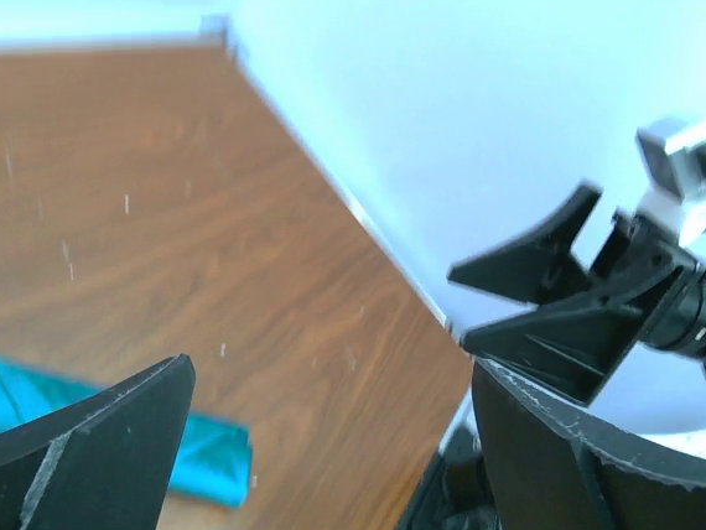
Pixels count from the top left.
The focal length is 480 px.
Relative to the gripper, the cloth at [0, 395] is on the left.
Projected onto the approach axis, the distance from the fingertips to the cloth comes to 10.1 cm.
